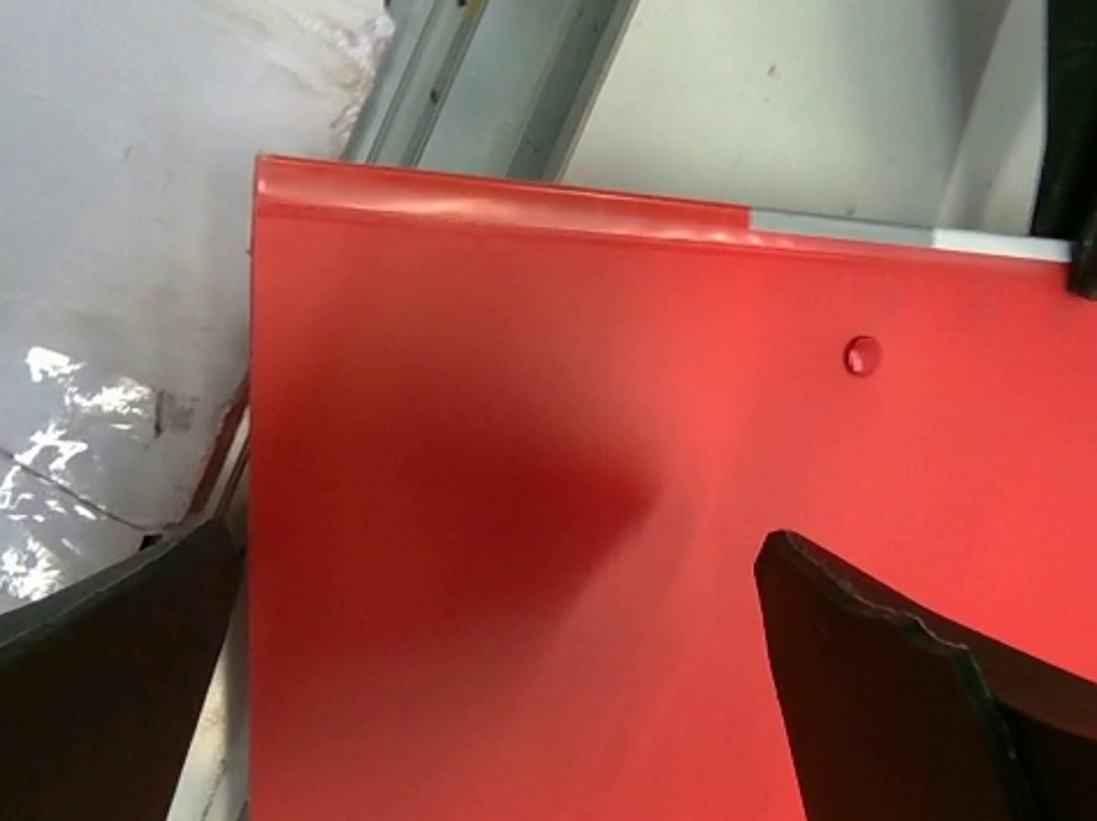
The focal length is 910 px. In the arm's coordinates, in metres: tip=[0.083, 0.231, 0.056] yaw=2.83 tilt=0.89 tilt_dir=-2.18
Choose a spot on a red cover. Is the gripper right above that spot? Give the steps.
Red cover: pixel (543, 409)
Going straight down, the gripper lands at: (475, 539)
Error right in the image ≈ 0.012 m
Error up in the image ≈ 0.023 m
Image right, in the arm's axes = (cos(yaw), sin(yaw)) = (cos(2.83), sin(2.83)) = (-0.952, 0.307)
Image up, in the arm's axes = (-sin(yaw), cos(yaw)) = (-0.307, -0.952)
Move = error right × image right + error up × image up = 0.012 × (-0.952, 0.307) + 0.023 × (-0.307, -0.952) = (-0.018, -0.018) m
Goal = tip + move = (0.083, 0.231) + (-0.018, -0.018) = (0.065, 0.213) m
Length of the move = √((-0.018)² + (-0.018)²) = 0.025 m
Lined up (within 0.02 m)? 0.025 ≥ 0.02, so no
